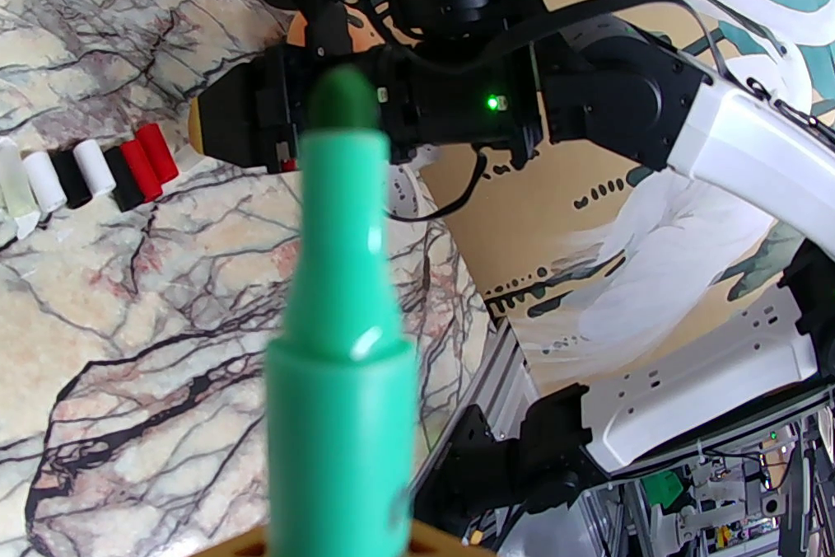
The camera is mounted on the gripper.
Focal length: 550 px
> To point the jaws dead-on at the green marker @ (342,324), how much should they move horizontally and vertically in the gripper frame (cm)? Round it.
right: 0 cm / up: 6 cm
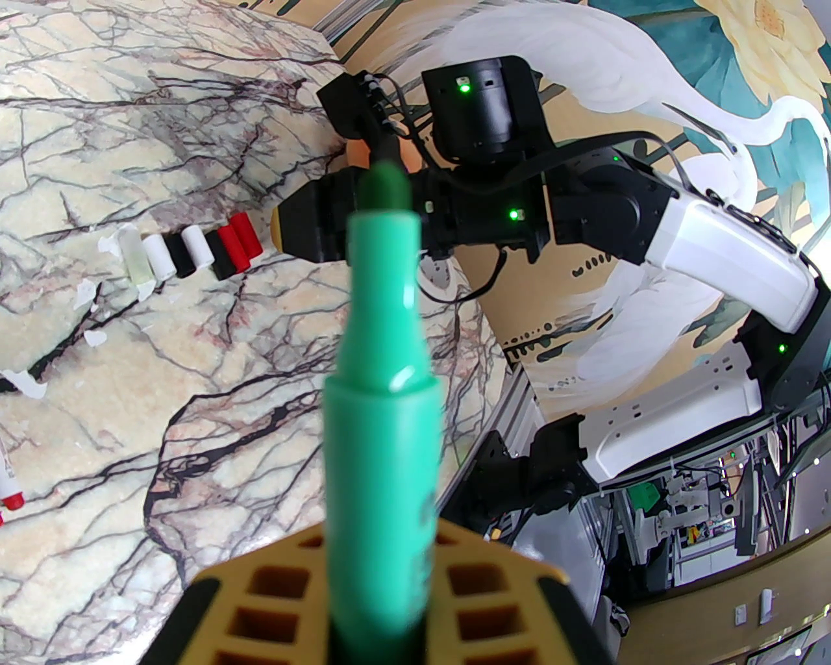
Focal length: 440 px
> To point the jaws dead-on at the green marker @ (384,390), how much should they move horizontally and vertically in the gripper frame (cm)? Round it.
right: 0 cm / up: 5 cm
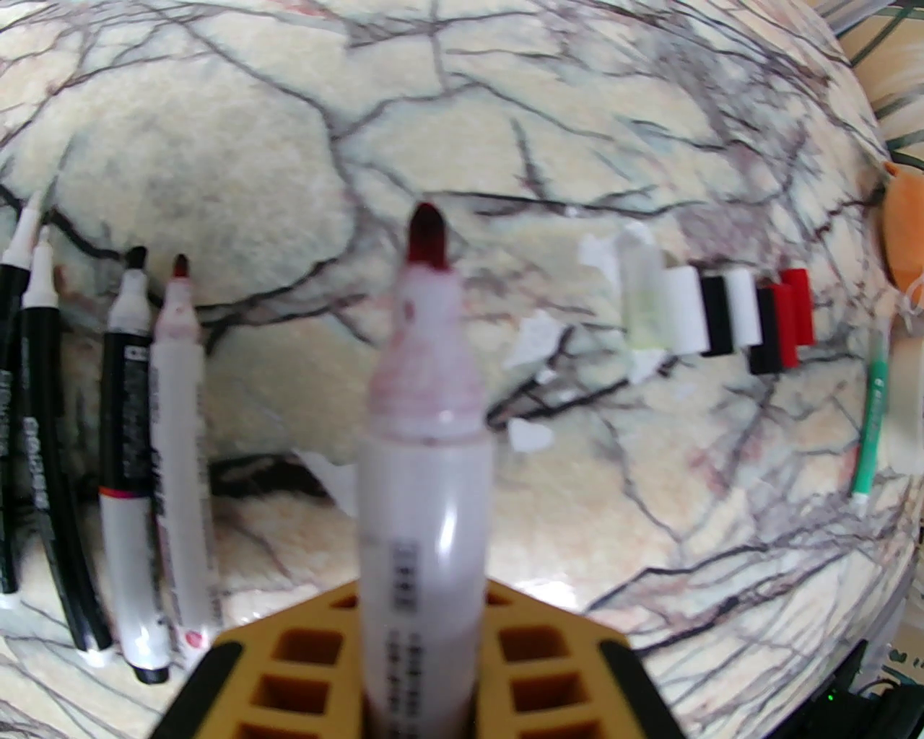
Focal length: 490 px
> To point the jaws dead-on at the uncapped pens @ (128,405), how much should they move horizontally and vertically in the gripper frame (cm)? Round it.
left: 7 cm / up: 2 cm
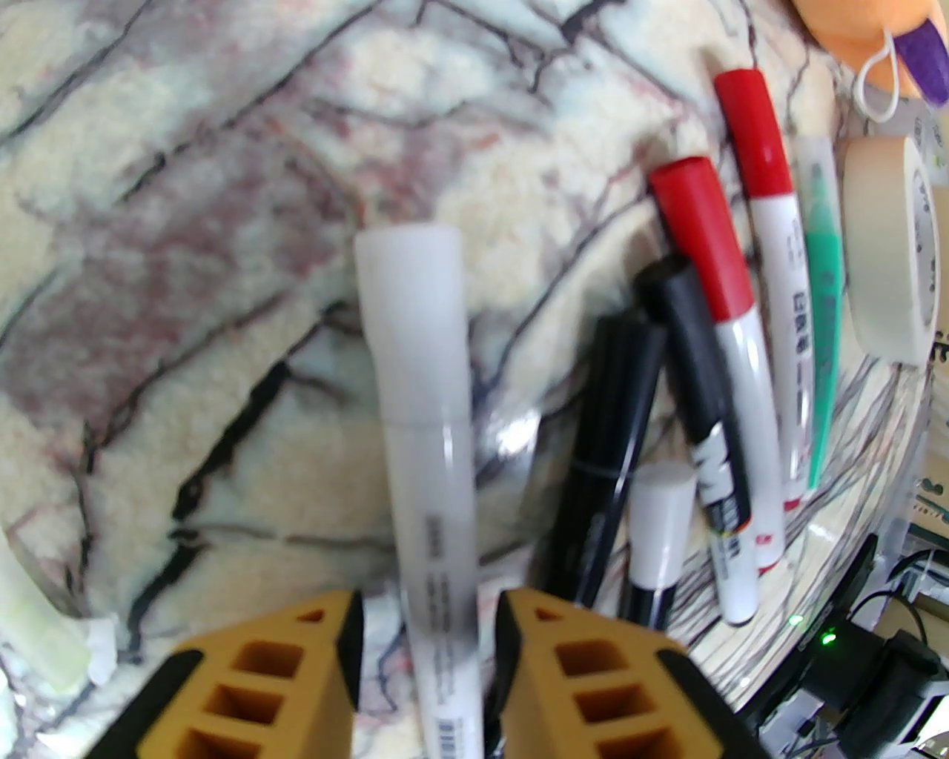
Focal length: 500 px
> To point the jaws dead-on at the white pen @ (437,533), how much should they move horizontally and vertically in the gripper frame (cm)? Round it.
right: 1 cm / up: 2 cm
